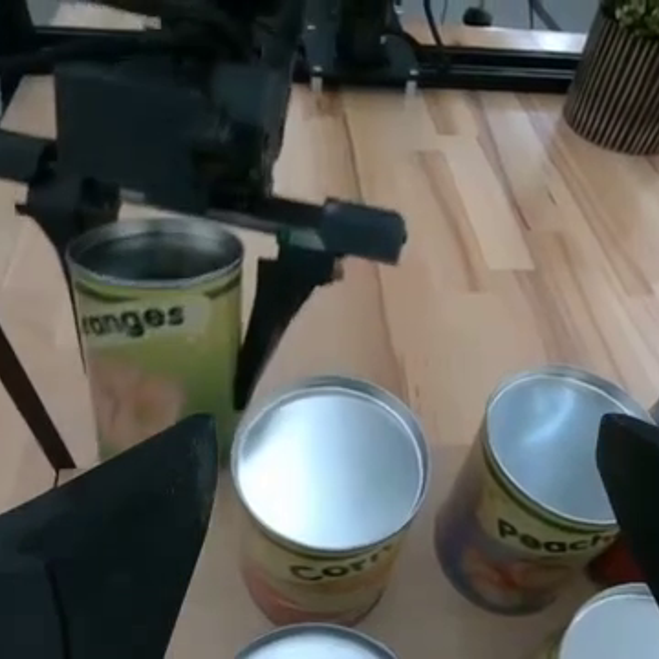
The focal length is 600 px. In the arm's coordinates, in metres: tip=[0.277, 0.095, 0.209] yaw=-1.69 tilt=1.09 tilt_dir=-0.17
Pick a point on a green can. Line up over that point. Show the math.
Green can: pixel (152, 266)
Where the gripper would land: below the image
Gap right in the image ≈ -0.089 m
Gap up in the image ≈ 0.122 m
Image right, in the arm's axes = (cos(yaw), sin(yaw)) = (cos(-1.69), sin(-1.69)) = (-0.119, -0.993)
Image up, in the arm's axes = (-sin(yaw), cos(yaw)) = (0.993, -0.119)
Move = gap right · image right + gap up · image up = -0.089 · (-0.119, -0.993) + 0.122 · (0.993, -0.119) = (0.132, 0.074) m
Target = tip + move = (0.277, 0.095) + (0.132, 0.074) = (0.409, 0.169) m
Length of the move = √(0.132² + 0.074²) = 0.151 m
Lined up to begin with (within 0.02 m)? 0.151 ≥ 0.02, so no
